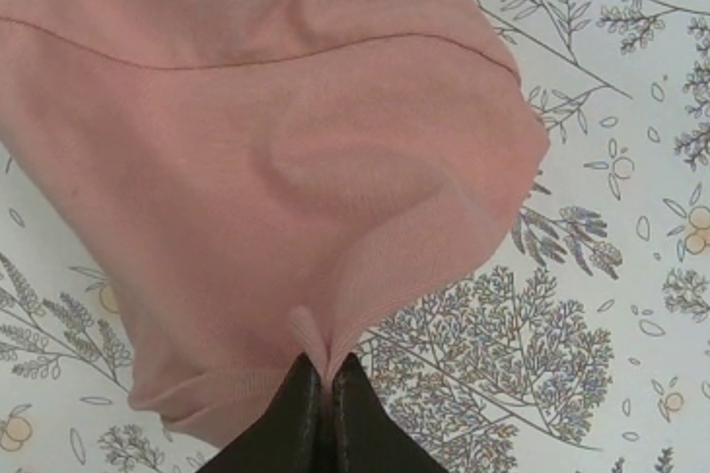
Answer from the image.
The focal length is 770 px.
**Question:** Along the approach direction, how far must the gripper still advance to reach the cloth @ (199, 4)?
**Answer:** 11.9 centimeters

**Question:** Sideways, where's the cloth compared to the fingertips?
**Answer:** Left 3.8 centimeters

